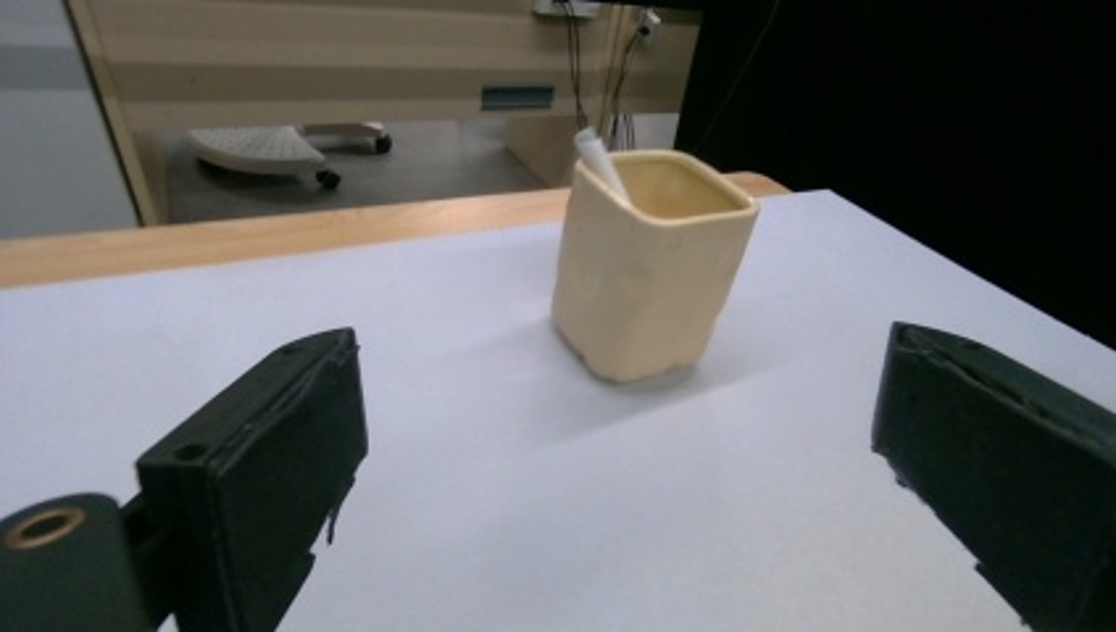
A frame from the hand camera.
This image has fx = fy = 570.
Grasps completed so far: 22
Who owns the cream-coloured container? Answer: Can't tell from the photo.
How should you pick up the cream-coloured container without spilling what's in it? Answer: Grip it gently by its sides and keep it upright as you lift it.
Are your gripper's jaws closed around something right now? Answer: No, the jaws are open with nothing held between them.
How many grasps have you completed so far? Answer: I have completed 22 grasps so far.
How long is the cup at pixel (654,269) at its longest point? Answer: 13.7 cm.
In the real world, how wide is the cup at pixel (654,269)? Answer: 9.5 cm.
